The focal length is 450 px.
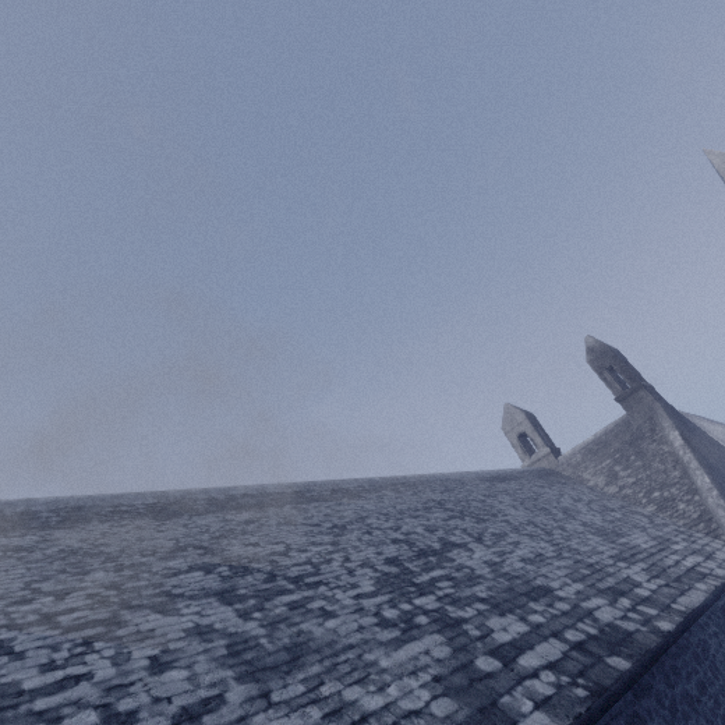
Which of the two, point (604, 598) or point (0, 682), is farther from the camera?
point (604, 598)

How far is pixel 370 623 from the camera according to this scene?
252 inches

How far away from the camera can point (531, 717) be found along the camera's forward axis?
195 inches

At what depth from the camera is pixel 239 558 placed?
814 centimetres

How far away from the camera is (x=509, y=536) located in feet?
36.9

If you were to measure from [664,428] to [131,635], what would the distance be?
20.1 metres

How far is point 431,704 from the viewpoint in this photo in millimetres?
4920

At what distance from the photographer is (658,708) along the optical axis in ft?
20.7

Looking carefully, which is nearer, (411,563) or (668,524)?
(411,563)

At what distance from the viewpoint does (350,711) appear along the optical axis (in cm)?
467

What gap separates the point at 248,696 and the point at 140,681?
3.74ft

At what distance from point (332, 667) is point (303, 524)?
515cm

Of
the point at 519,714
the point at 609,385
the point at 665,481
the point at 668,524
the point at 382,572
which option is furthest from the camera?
the point at 609,385

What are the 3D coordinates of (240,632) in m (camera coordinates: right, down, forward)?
(-1.58, 3.47, 5.84)

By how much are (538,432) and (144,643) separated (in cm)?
2274

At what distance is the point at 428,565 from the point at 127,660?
5464 millimetres

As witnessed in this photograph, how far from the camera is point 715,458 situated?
19.1m

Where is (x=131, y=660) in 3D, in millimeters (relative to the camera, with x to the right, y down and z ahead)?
(-2558, 3284, 4990)

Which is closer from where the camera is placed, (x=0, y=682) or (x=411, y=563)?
(x=0, y=682)

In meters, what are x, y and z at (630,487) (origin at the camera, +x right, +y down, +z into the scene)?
(10.65, 4.94, 18.19)

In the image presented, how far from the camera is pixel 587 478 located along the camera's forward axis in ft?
67.6

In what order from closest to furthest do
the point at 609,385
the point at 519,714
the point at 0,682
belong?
1. the point at 0,682
2. the point at 519,714
3. the point at 609,385

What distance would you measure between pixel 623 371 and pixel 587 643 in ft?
56.9
